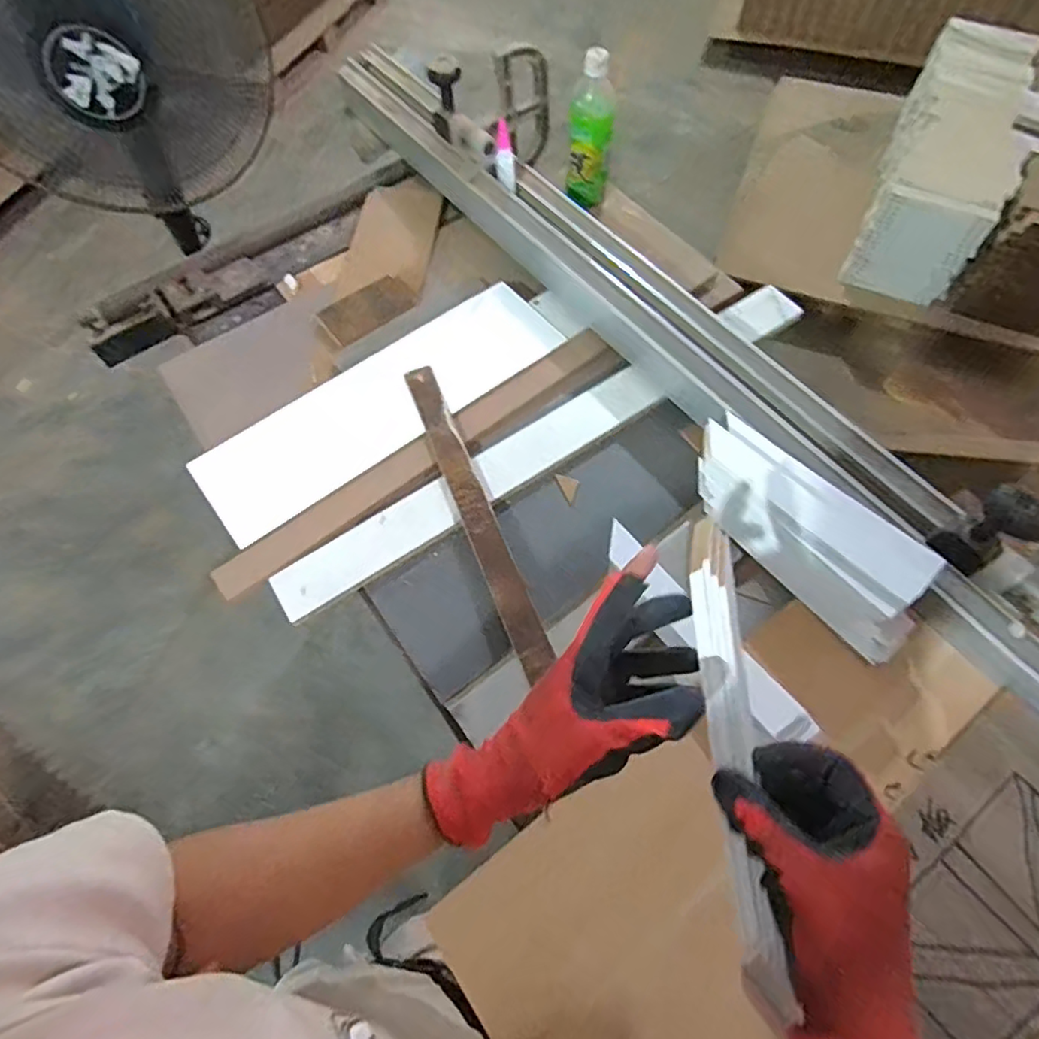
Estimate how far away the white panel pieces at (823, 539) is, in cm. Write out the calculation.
Edge pixels: (705, 426), (935, 580)
Real size ≈ 28.1 cm
Apparent size = √((935 - 705)² + (580 - 426)²) = 277 px
Focal length ≈ 600 px
Depth = focal length × real size / apparent size = 600 × 28.1 / 277 = 60.9 cm
